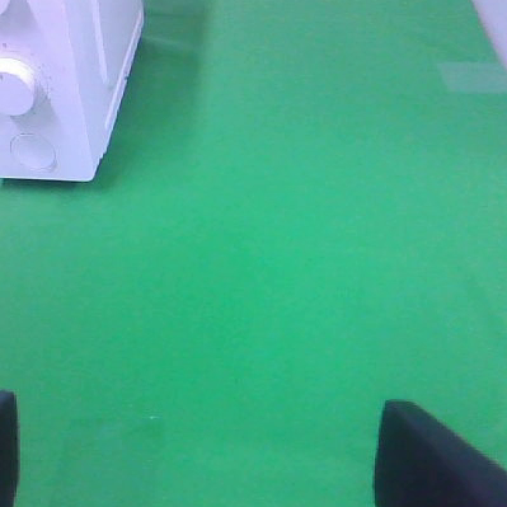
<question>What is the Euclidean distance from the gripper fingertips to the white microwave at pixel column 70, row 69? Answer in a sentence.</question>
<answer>The gap from the gripper tips to the white microwave at pixel column 70, row 69 is around 38.0 centimetres.</answer>
